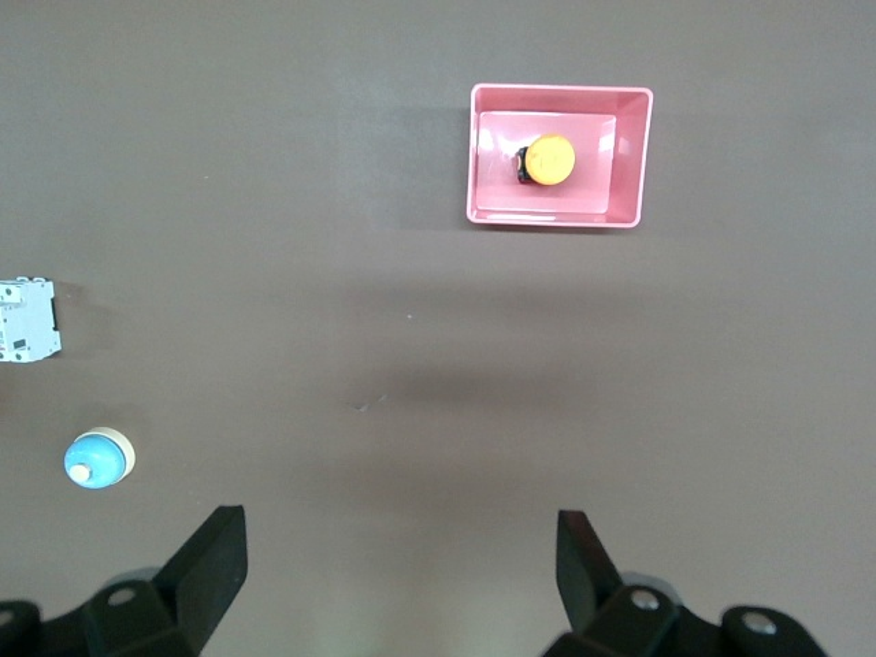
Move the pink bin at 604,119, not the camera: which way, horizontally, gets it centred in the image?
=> Left.
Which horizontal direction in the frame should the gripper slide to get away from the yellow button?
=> Left.
